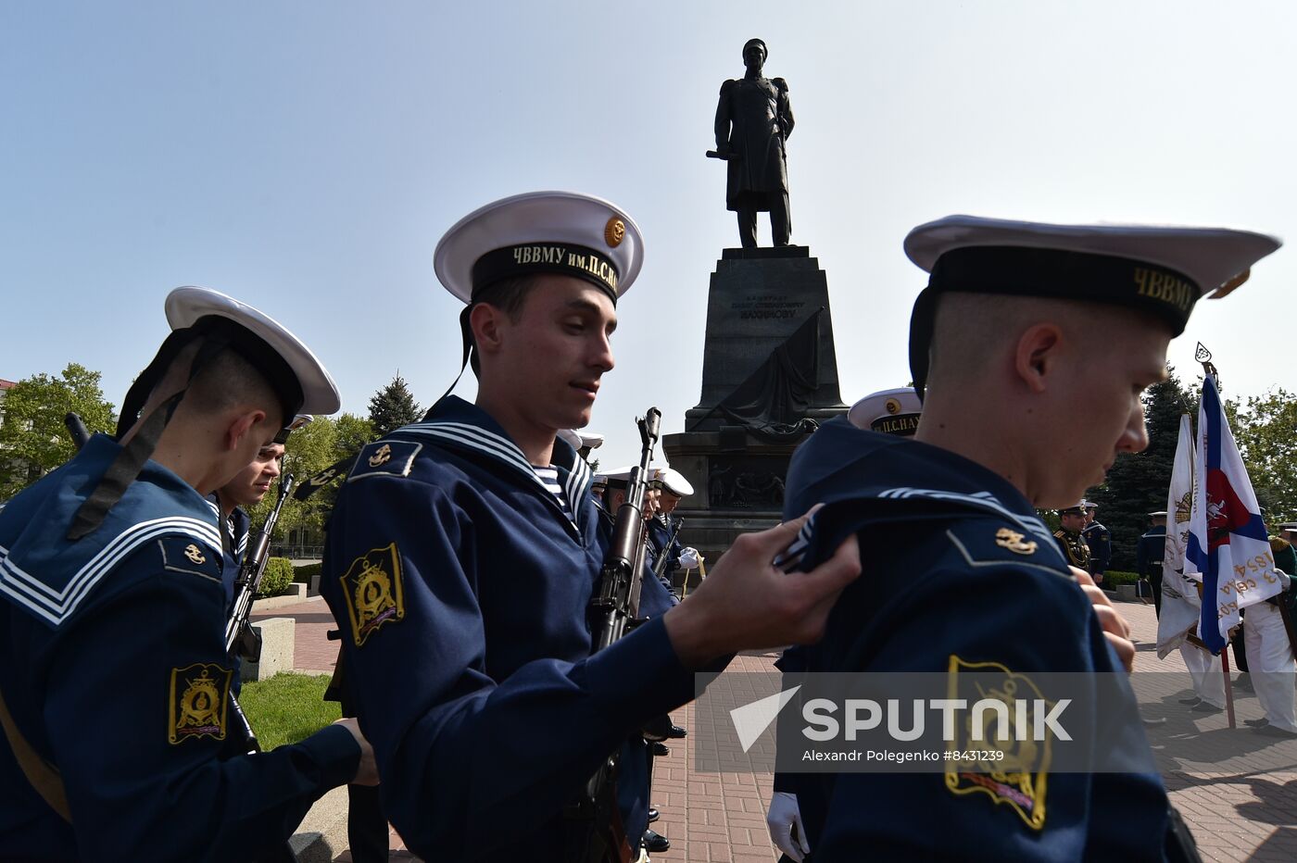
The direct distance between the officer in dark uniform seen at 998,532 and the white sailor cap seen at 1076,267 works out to 0.23 m.
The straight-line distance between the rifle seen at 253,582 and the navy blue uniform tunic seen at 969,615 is 1.86 m.
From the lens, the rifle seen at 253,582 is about 2.17 m away.
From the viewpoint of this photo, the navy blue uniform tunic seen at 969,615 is 0.67 m away.
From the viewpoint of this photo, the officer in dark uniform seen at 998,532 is 0.71 m away.
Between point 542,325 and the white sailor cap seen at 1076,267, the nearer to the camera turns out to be the white sailor cap seen at 1076,267.
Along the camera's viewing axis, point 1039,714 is 0.65 m out.
